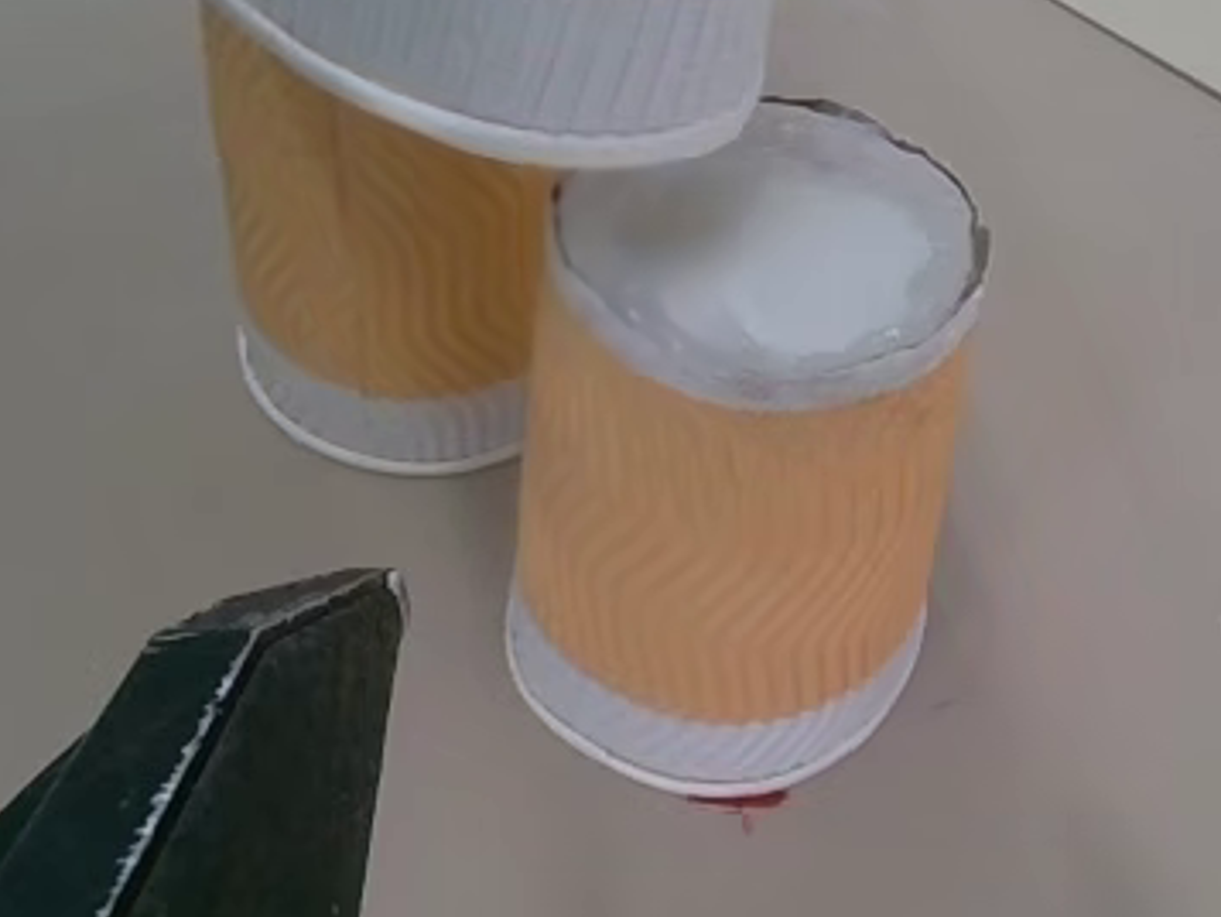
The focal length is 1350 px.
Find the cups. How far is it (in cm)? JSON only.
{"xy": [733, 491], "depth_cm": 17.4}
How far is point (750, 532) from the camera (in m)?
0.180
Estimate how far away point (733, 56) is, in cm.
16.9
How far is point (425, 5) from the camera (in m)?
0.155
